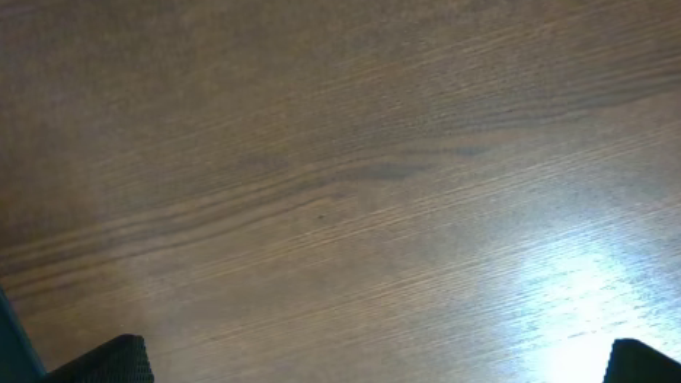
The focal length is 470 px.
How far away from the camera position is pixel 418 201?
0.318 m

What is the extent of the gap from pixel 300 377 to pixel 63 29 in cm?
28.0

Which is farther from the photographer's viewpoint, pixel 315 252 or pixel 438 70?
pixel 315 252

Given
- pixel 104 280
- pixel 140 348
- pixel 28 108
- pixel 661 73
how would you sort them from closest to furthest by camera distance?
pixel 140 348 → pixel 661 73 → pixel 28 108 → pixel 104 280

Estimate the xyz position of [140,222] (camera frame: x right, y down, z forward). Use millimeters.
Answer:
(-134, 21, 329)

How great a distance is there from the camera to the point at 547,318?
0.330 metres

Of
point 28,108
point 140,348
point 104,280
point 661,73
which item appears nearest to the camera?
point 140,348

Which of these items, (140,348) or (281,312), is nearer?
(140,348)

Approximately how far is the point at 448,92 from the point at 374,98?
4.8 centimetres

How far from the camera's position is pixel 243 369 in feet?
1.138

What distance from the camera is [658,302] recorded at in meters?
0.325

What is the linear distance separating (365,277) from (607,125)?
0.193m

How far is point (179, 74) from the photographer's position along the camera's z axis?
309mm

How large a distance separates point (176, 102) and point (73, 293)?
153mm

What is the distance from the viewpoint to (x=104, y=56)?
12.18 inches

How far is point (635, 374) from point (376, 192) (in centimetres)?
24.1

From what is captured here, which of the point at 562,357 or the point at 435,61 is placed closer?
the point at 435,61

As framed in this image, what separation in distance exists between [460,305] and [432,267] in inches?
1.39

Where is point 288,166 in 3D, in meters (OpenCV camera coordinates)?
(-0.033, -0.016, 0.317)

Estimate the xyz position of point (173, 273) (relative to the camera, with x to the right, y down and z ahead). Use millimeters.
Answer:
(-114, 56, 335)

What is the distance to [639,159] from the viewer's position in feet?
1.002

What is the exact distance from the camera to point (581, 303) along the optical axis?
0.327 m

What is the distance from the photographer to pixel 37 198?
0.329 m
